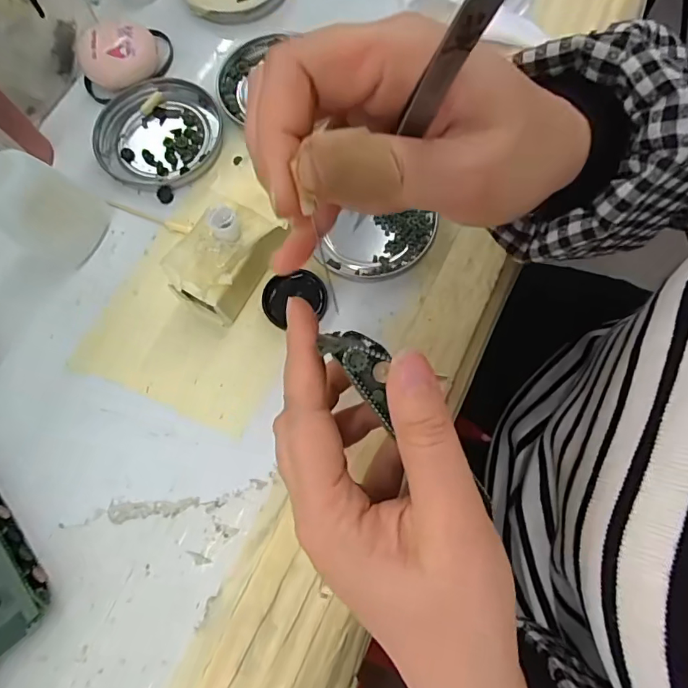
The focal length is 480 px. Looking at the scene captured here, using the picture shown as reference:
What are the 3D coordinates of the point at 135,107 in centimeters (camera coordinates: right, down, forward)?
(-13.6, -15.5, 31.6)

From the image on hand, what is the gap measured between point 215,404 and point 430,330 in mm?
125

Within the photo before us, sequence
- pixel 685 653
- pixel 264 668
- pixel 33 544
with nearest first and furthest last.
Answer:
pixel 685 653
pixel 264 668
pixel 33 544

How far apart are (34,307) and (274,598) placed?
210 mm

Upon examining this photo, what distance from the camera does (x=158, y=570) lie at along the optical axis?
0.243 metres

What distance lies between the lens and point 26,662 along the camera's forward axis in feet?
0.772

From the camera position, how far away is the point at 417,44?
137 mm

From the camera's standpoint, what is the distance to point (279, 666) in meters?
0.222

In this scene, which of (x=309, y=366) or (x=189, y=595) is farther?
(x=189, y=595)

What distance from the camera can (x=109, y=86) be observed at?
31.4 centimetres

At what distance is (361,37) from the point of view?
0.447ft

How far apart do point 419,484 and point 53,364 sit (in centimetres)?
22.0

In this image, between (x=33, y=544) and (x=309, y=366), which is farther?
(x=33, y=544)

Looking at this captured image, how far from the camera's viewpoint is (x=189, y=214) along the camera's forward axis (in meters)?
0.293

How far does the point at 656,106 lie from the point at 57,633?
34.2 centimetres

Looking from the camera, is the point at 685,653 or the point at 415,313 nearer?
the point at 685,653

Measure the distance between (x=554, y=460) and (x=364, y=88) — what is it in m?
0.220

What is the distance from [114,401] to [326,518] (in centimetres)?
15.9

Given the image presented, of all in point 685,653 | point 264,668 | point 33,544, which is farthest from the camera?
point 33,544

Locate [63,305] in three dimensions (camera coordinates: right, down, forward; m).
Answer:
(-0.163, -0.022, 0.284)

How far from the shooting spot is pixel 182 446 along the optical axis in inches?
10.15

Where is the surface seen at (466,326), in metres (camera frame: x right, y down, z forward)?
(0.068, -0.009, 0.267)

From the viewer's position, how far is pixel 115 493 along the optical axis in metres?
0.253
